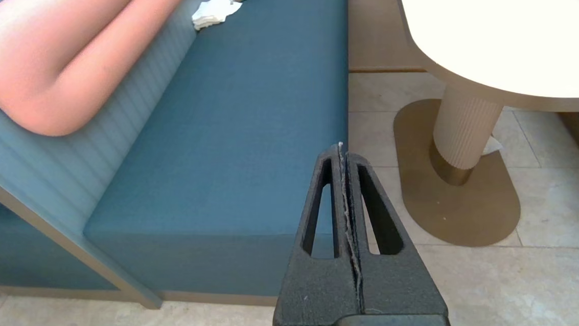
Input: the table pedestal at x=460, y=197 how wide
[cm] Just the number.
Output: 38.6
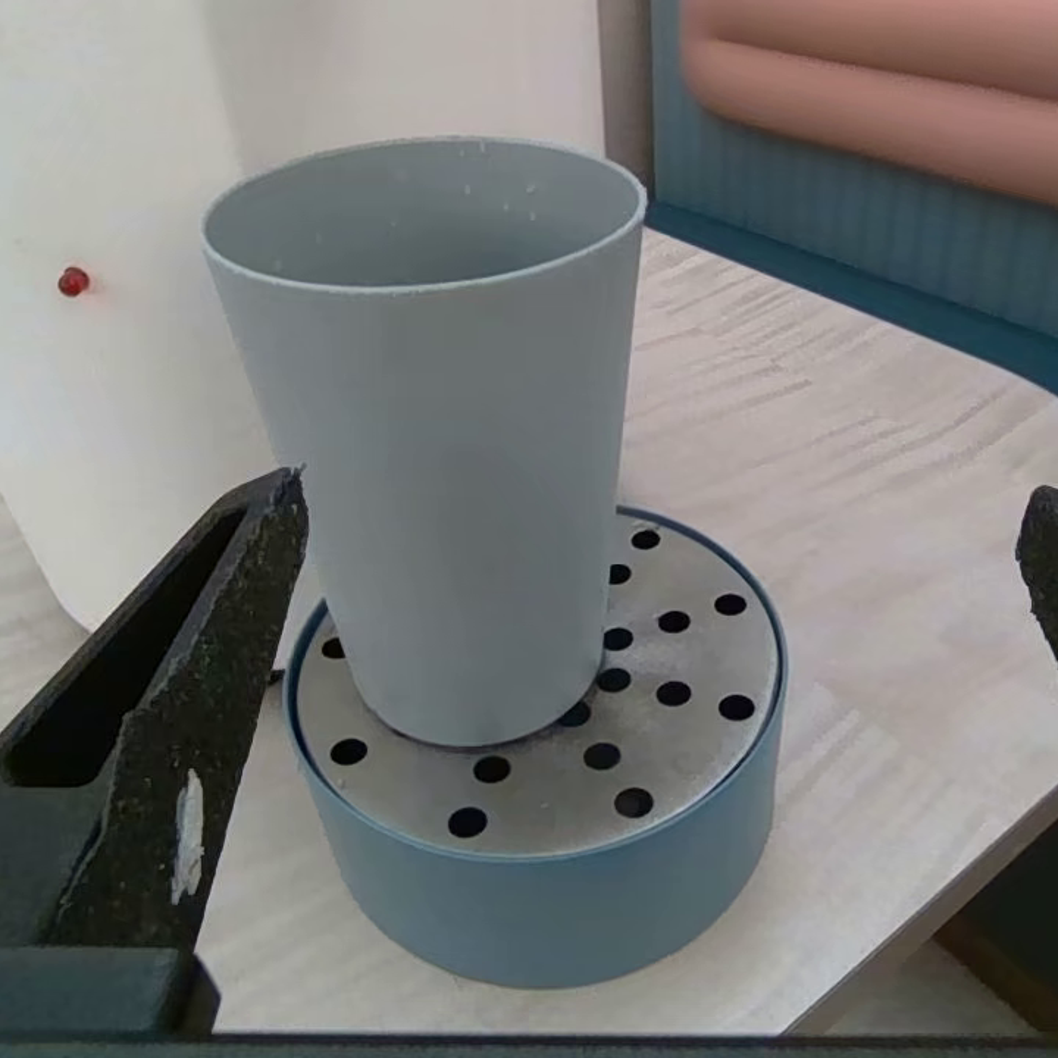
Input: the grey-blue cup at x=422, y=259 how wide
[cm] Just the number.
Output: 6.5
